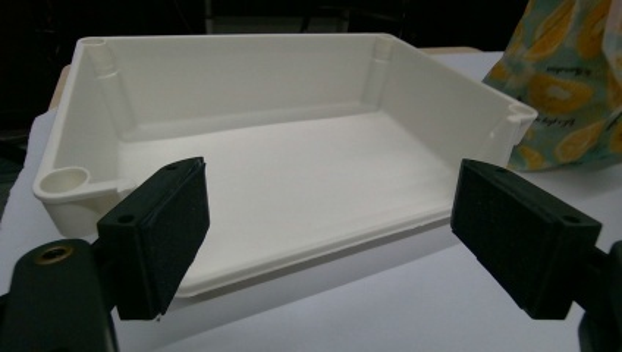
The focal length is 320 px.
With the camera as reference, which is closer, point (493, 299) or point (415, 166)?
point (493, 299)

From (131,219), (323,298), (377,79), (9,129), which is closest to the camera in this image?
(131,219)

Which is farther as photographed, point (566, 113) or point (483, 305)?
point (566, 113)

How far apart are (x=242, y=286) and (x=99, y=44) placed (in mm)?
218

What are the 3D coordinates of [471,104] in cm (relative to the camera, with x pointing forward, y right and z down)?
(27.2, 13.8, -6.1)

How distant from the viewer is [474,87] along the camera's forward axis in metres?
0.27

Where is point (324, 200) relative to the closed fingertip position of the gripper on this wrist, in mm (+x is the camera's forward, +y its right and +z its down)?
(138, 1, 17)

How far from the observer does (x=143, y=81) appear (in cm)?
27.6

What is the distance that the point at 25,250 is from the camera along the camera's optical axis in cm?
18.6

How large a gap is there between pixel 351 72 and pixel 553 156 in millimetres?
217

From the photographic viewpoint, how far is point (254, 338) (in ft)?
0.54

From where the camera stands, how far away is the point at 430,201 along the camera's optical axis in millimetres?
263

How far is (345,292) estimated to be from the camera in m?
0.19

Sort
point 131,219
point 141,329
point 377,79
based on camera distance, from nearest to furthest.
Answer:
point 131,219 < point 141,329 < point 377,79

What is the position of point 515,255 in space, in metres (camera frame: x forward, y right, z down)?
(0.080, 0.052, 0.020)

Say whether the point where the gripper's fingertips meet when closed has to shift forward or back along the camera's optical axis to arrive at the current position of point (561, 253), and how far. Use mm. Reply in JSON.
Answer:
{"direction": "back", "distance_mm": 42}

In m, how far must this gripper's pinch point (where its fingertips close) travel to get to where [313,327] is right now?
0.10

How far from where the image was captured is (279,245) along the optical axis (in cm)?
21.0

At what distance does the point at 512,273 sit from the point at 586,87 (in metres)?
0.26

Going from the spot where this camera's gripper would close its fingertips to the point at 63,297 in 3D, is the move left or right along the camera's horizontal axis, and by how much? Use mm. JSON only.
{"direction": "left", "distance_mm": 51}

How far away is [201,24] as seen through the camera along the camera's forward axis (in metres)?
1.75

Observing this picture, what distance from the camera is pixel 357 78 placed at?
368 millimetres

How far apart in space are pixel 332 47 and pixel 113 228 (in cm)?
31.4

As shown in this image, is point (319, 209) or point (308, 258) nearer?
point (308, 258)

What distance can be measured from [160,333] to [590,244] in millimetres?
176

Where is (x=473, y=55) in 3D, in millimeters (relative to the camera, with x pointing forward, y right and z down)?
(630, 323, -242)

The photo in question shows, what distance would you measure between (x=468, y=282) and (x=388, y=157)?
0.14 meters
